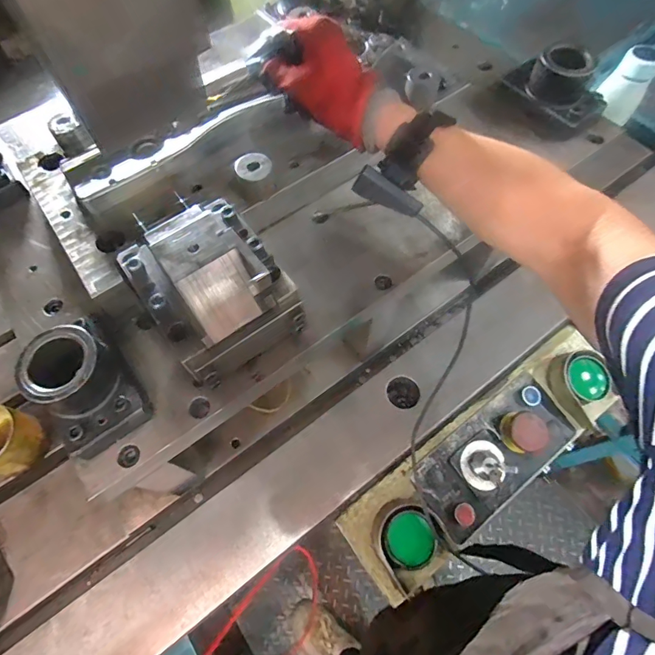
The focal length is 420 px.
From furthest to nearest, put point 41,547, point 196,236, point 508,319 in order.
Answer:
point 508,319 > point 41,547 > point 196,236

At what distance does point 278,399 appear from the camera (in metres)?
0.61

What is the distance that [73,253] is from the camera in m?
0.43

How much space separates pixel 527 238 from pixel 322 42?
0.24 metres

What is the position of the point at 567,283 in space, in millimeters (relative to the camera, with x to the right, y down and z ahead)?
(188, -35, 341)

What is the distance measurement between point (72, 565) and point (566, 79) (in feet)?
2.99

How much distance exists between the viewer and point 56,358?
40.8 centimetres

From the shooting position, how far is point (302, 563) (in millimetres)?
1231

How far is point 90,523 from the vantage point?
0.57 metres

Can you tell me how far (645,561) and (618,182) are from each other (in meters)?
0.96

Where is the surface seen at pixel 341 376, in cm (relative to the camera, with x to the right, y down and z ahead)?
(2.0, 7.4, 64.8)

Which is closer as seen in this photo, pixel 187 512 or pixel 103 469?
pixel 103 469

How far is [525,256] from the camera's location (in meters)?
0.37

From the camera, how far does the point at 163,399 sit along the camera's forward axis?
42.7 cm

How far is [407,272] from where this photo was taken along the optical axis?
1.709ft

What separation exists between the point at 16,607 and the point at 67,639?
81mm

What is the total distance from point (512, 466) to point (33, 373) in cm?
62.5

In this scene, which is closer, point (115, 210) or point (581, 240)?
point (581, 240)

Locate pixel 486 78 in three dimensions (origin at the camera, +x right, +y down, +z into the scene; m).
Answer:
(0.238, -0.375, 0.634)

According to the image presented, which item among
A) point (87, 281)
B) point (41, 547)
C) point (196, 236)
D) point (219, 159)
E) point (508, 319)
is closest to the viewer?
point (196, 236)

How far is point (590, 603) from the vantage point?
252mm

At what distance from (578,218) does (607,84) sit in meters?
0.59

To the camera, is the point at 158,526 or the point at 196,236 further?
the point at 158,526
